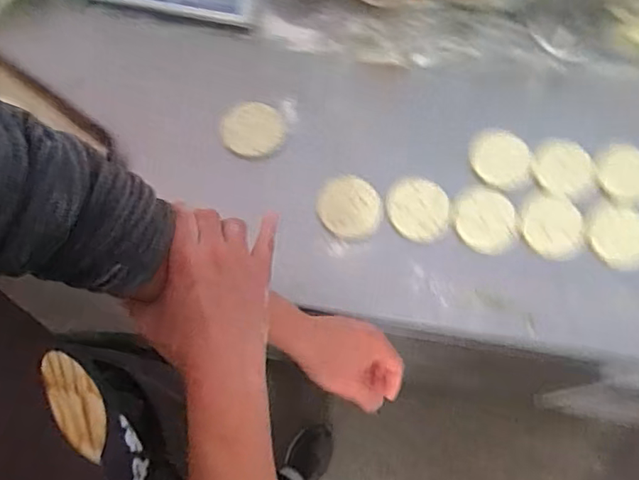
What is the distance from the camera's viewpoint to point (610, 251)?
2.737 feet

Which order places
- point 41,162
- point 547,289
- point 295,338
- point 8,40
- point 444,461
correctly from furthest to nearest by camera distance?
point 444,461
point 8,40
point 547,289
point 295,338
point 41,162

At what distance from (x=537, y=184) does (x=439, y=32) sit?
1.035ft

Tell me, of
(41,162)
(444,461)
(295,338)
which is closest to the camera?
(41,162)

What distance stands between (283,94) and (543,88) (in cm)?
43.5

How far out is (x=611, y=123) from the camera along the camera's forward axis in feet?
3.005

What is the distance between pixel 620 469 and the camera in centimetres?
167.1

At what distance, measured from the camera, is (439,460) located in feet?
5.235

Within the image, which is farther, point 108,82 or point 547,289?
point 108,82

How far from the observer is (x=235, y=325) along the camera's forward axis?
0.440 metres

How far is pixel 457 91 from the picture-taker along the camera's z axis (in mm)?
927

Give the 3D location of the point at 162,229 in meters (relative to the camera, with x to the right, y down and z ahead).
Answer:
(-0.130, -0.009, 0.465)

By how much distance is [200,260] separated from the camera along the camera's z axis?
17.65 inches

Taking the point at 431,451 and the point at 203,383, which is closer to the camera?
the point at 203,383

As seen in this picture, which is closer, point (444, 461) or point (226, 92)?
point (226, 92)

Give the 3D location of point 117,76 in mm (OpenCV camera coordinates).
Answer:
(-337, -273, 936)

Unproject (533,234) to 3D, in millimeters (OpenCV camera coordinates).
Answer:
(323, -8, 846)

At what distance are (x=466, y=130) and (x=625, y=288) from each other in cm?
33.7

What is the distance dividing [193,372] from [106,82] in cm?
67.2

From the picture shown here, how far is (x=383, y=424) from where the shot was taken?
5.320ft

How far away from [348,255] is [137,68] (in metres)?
0.478

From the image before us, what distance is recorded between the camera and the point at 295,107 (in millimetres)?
913

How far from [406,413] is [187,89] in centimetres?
113.1
